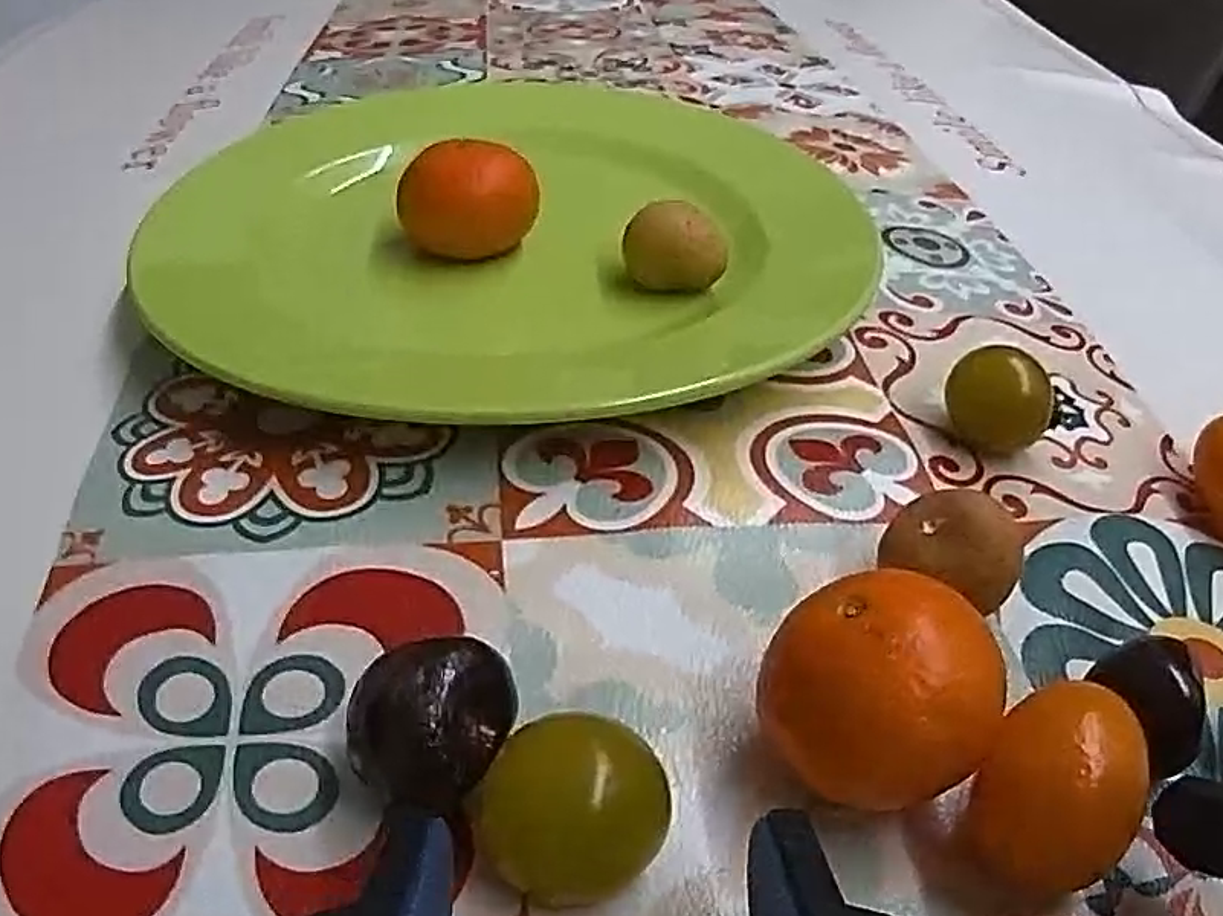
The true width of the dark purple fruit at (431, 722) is 2.4 centimetres.
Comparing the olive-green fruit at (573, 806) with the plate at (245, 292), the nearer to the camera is the olive-green fruit.
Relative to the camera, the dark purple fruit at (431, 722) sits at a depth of 13.6 centimetres.
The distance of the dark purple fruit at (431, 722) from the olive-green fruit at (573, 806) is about 2.5 centimetres.
